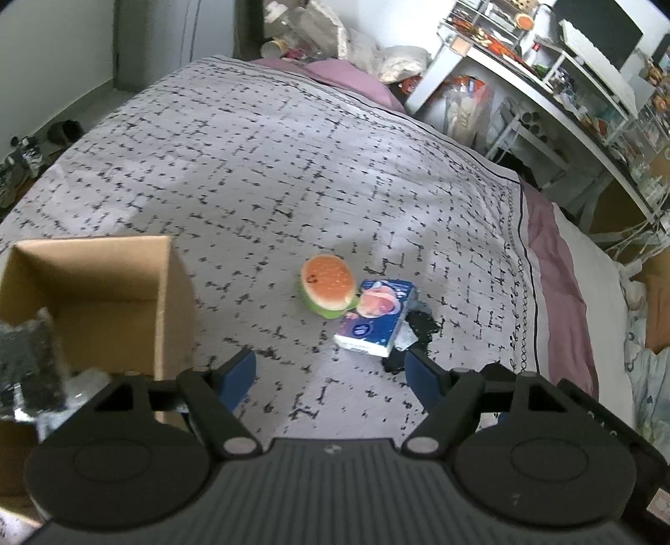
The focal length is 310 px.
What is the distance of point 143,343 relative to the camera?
0.229 meters

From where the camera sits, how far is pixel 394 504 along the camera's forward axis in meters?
0.043

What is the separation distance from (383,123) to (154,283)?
49.1 cm

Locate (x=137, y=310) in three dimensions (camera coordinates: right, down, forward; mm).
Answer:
(-174, 27, 241)

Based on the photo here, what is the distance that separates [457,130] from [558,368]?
0.786m

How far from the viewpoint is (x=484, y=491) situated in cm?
4.3

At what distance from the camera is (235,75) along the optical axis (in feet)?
1.620

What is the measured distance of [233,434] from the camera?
6.3 cm

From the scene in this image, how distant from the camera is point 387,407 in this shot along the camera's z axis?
0.261 m

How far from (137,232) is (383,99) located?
1.967 ft

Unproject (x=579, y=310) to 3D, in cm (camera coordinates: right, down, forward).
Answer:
(42.2, 5.0, 40.7)

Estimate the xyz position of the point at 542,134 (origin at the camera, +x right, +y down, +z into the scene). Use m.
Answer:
(0.703, -0.486, 0.784)

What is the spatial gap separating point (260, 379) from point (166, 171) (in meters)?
0.280

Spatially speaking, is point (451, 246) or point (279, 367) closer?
point (279, 367)

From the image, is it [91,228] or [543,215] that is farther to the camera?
[543,215]

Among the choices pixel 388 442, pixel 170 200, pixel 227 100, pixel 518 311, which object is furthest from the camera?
pixel 227 100

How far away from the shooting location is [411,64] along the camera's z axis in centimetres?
64.4

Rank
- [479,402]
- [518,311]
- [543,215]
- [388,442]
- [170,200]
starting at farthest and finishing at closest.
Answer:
[543,215]
[518,311]
[170,200]
[479,402]
[388,442]

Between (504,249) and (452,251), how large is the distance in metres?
0.146

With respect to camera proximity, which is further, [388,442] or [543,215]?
[543,215]

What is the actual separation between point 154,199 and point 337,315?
9.56 inches

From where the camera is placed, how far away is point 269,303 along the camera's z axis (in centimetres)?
28.7

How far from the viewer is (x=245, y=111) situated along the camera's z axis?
43.7 centimetres
